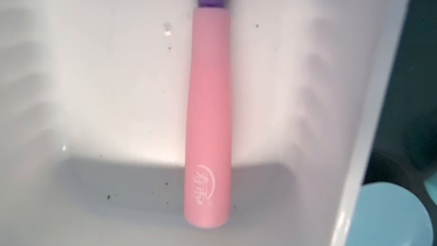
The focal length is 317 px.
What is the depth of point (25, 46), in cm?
15.5
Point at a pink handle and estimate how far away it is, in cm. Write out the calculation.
Location: (209, 116)
Opposite edges: (187, 117), (231, 118)
Span in pixels = sqrt((231 - 187)^2 + (118 - 117)^2) = 44 px
Actual span: about 2.2 cm
Distance = focal length * actual span / span in pixels = 317 * 2.2 / 44 = 15.9 cm
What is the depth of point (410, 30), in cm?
15.2
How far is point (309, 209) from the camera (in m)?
0.151
